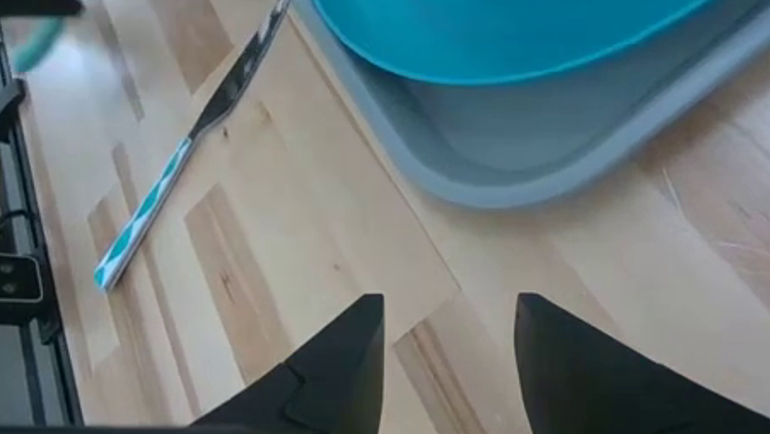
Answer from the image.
What is the remaining forward travel for the fingers to reach the teal-and-white handle at column 118, row 255?
(1) 8 centimeters
(2) 17 centimeters
(3) 11 centimeters
(4) 25 centimeters
-> (4) 25 centimeters
What's the planar correction from the current tool axis to the light blue cutlery at column 229, row 93?
(1) right: 12 centimeters / up: 0 centimeters
(2) left: 12 centimeters / up: 0 centimeters
-> (2) left: 12 centimeters / up: 0 centimeters
Would the gripper have to move left or right to meet the teal-and-white handle at column 118, row 255?
(1) right
(2) left
-> (2) left
Distance the end effector must still advance to draw level with the light blue cutlery at column 229, row 93?
(1) 27 centimeters
(2) 12 centimeters
-> (1) 27 centimeters
